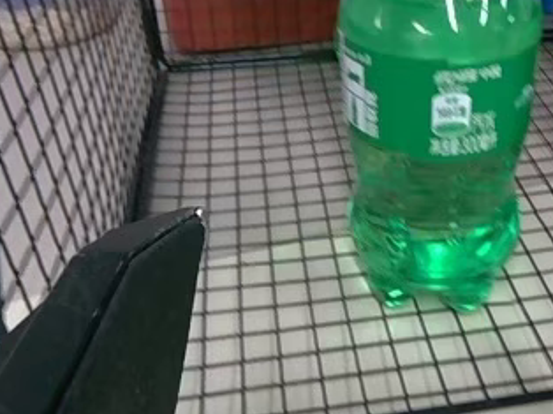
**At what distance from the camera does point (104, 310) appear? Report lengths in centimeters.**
approximately 7.3 cm

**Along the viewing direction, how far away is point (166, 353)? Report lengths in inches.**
approximately 3.5 in

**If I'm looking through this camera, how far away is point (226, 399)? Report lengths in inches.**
approximately 8.9 in

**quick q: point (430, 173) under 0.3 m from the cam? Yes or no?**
yes

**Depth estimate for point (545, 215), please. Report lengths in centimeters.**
approximately 27.9 cm

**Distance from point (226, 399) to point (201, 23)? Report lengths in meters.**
approximately 0.261 m

